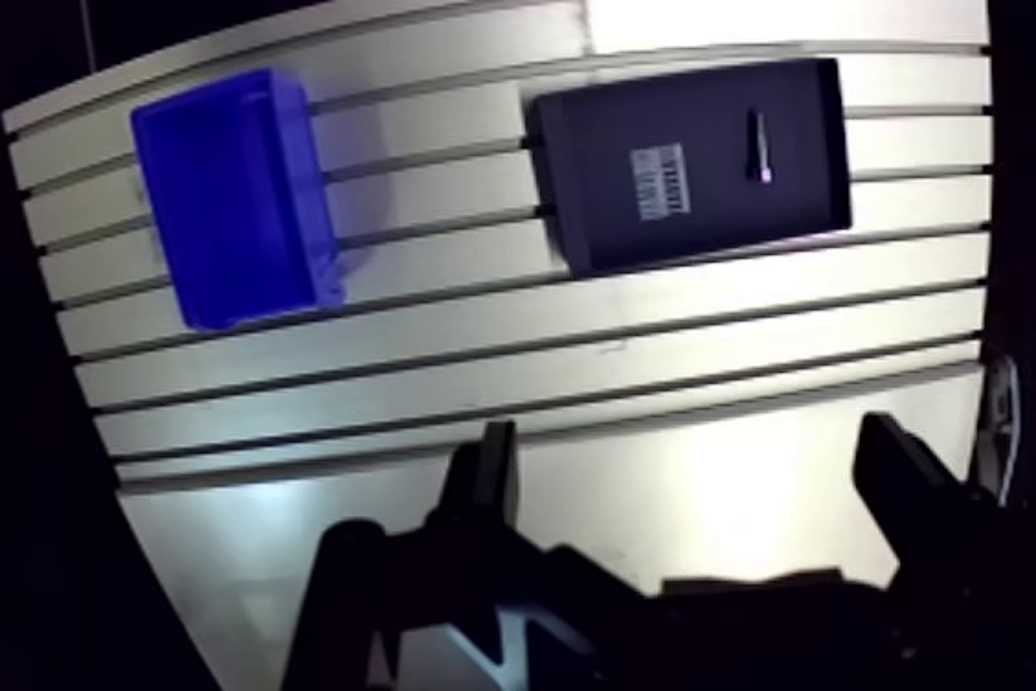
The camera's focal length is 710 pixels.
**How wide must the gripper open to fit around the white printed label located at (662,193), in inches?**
Approx. 1.4 in.

